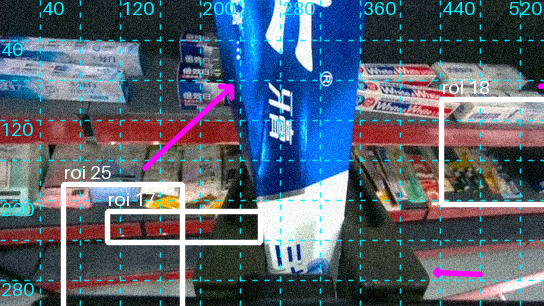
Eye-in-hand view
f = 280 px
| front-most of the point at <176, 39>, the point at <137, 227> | the point at <176, 39> |
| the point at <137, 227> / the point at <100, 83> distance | 47.8 cm |
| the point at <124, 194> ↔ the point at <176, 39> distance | 43.7 cm |
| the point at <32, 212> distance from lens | 70.9 cm |
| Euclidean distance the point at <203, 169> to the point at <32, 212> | 43.2 cm |
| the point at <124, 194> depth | 74.7 cm |
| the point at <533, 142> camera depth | 59.1 cm |
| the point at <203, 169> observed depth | 77.5 cm |
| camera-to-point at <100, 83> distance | 39.3 cm |
